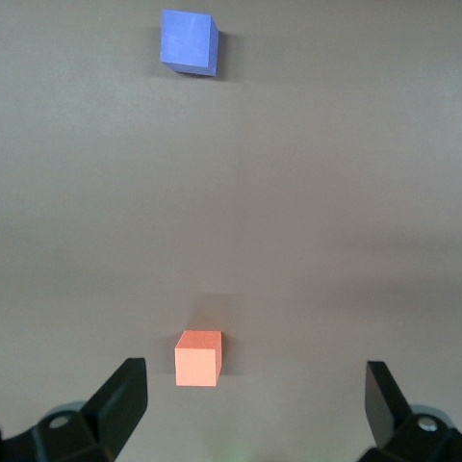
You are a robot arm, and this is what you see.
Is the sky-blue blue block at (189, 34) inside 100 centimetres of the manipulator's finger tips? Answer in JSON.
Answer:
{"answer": true}
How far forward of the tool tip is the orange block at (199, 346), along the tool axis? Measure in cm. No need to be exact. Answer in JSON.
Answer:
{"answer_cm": 38}
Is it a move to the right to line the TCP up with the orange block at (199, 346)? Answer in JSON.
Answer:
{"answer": false}
